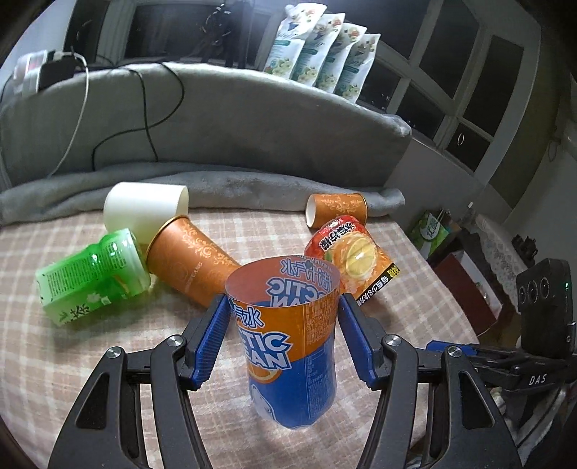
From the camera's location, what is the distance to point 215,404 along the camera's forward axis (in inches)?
5.59

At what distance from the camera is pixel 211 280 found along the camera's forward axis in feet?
0.585

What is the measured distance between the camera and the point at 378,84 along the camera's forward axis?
1.008 m

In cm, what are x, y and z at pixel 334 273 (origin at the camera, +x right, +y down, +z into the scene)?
(2.7, 1.8, 11.7)

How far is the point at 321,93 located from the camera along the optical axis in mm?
290

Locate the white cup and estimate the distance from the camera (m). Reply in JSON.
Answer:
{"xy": [144, 209], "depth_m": 0.190}

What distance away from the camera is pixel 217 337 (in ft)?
0.320

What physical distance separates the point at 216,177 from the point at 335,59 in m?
0.402

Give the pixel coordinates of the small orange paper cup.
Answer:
[335,211]

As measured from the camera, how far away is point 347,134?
35.1cm

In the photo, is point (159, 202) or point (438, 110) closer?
point (159, 202)

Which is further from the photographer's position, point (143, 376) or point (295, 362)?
point (295, 362)

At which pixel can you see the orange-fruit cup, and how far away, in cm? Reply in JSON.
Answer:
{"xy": [351, 263], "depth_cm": 22.0}

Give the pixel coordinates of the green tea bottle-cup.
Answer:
[92,277]

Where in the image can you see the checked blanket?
(54,360)

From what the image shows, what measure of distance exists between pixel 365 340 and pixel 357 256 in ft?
0.490

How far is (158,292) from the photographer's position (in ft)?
0.657

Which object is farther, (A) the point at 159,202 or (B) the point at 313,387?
(A) the point at 159,202

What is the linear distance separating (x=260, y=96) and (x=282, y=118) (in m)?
0.051

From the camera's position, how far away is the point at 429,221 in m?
0.618

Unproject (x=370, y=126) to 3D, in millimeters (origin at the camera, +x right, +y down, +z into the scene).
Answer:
(158, -208, 348)

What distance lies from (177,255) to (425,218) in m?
0.727

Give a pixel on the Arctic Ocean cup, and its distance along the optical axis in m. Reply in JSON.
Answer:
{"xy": [290, 342], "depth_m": 0.096}
